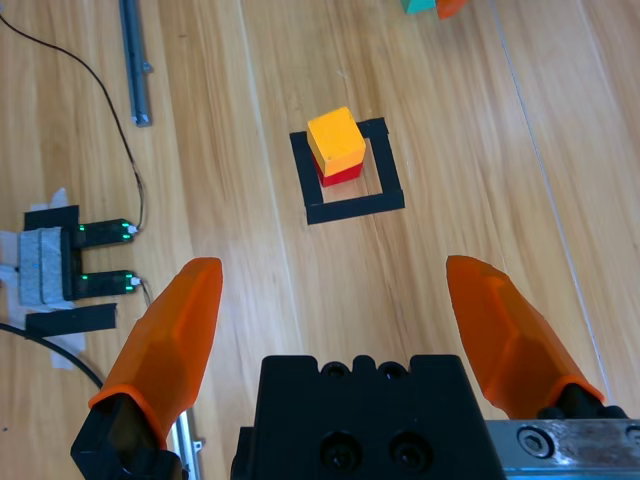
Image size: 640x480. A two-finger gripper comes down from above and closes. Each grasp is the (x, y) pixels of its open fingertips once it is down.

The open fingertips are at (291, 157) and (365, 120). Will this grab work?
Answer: Yes

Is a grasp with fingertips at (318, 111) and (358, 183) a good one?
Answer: Yes

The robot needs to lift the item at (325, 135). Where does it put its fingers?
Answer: [[304, 161], [364, 136]]

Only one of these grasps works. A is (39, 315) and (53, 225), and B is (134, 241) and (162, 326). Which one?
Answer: A

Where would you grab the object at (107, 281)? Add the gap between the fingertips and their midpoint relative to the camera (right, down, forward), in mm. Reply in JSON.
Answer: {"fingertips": [[63, 223], [82, 309]], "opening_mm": 90, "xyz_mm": [-246, 17, 386]}

